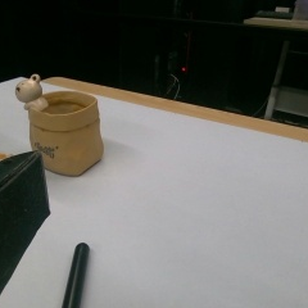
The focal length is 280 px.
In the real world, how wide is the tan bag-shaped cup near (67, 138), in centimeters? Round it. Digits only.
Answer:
8
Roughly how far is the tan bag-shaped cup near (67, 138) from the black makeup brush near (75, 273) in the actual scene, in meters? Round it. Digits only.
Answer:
0.14
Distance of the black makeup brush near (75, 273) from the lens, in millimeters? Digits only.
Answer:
200
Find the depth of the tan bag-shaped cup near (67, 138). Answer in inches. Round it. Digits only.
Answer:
11
